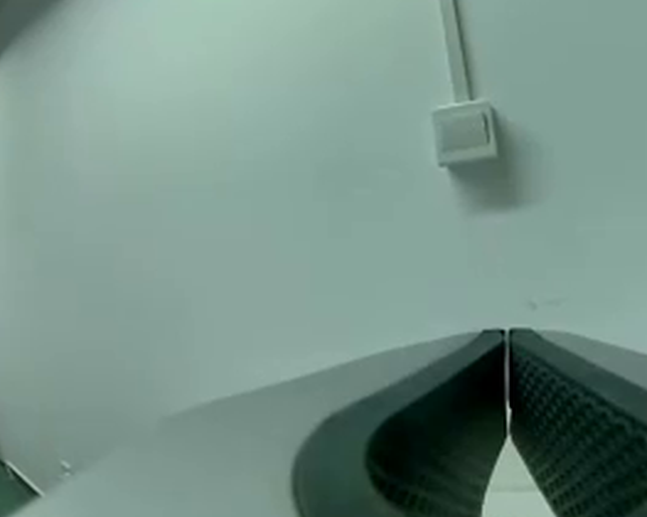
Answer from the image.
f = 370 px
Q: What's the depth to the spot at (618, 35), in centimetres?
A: About 34.9cm.
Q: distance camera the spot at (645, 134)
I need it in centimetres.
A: About 35.8cm.
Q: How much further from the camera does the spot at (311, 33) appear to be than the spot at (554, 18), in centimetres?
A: About 24.0cm.
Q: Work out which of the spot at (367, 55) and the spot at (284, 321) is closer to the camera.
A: The spot at (367, 55).
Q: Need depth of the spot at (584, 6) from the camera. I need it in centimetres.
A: About 36.9cm.
